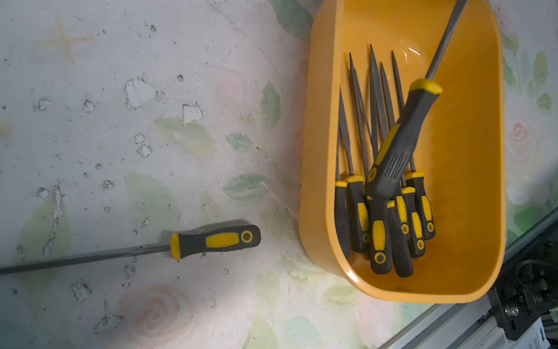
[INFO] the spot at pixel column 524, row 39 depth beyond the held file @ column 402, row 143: 0.19 m
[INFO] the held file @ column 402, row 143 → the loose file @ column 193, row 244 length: 0.16 m
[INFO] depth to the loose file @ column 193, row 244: 0.17 m
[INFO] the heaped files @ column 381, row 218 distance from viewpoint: 0.21 m
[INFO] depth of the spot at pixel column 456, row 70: 0.26 m
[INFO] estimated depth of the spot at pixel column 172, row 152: 0.19 m
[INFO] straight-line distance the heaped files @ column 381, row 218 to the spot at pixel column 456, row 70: 0.16 m
